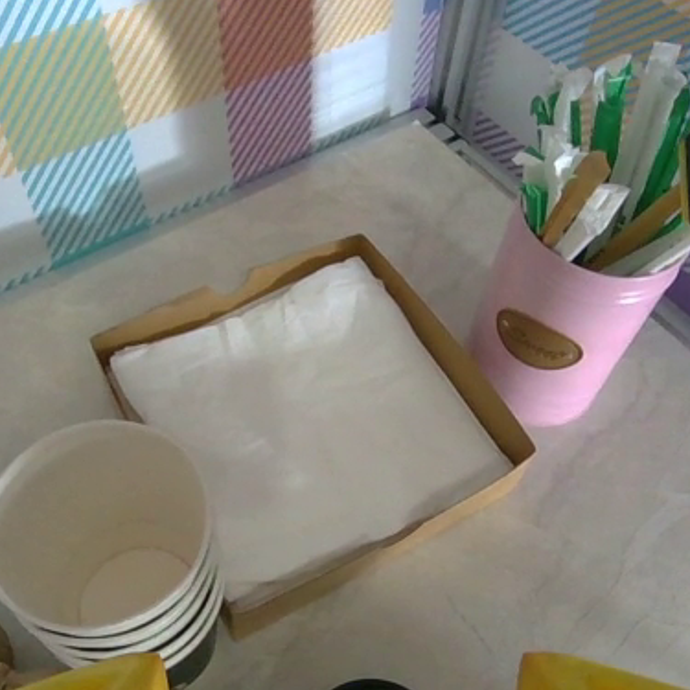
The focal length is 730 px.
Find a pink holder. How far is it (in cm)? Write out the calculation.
Position in the image: (556, 324)
Endpoints: (484, 303), (622, 352)
Size in pixels = sqrt((622 - 484)^2 + (352 - 303)^2) = 146 px
True size: about 9.3 cm
Distance = focal length * true size / size in pixels = 730 * 9.3 / 146 = 46.5 cm
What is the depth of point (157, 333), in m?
0.499
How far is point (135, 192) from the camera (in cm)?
59.5
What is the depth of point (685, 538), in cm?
48.3
